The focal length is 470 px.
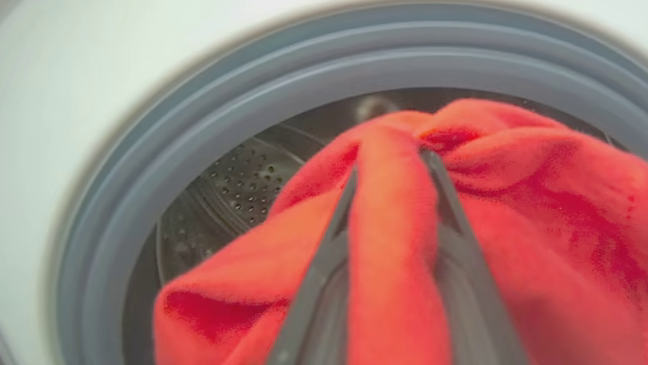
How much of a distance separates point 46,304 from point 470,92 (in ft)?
0.704

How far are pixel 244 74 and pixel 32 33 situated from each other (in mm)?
77

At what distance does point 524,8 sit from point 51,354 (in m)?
0.269

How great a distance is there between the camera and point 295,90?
18.4 centimetres

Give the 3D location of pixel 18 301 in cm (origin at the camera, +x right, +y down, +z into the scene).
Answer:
(-13.8, 5.3, 24.2)

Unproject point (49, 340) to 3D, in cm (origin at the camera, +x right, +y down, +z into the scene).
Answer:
(-12.8, 7.4, 25.2)

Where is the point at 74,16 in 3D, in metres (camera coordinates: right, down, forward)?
(-0.090, -0.061, 0.181)

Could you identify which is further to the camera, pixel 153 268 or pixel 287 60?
pixel 153 268

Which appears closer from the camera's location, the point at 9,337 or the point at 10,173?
the point at 10,173

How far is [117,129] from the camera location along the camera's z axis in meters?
0.200

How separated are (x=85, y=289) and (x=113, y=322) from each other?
0.021 metres

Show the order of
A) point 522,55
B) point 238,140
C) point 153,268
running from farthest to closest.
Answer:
1. point 153,268
2. point 238,140
3. point 522,55

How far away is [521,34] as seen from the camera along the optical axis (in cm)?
16.5

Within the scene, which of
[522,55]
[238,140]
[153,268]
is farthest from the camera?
[153,268]

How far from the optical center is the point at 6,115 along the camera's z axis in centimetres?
20.1

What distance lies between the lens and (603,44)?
16.6 cm

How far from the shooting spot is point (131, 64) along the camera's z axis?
7.37 inches

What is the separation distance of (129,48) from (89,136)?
0.137ft

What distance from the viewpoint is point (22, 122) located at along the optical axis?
0.202m

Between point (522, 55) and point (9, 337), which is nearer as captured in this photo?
point (522, 55)

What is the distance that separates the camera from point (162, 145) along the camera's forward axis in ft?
0.658

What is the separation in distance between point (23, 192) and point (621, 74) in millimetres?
251

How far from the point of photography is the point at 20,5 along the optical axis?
179 millimetres
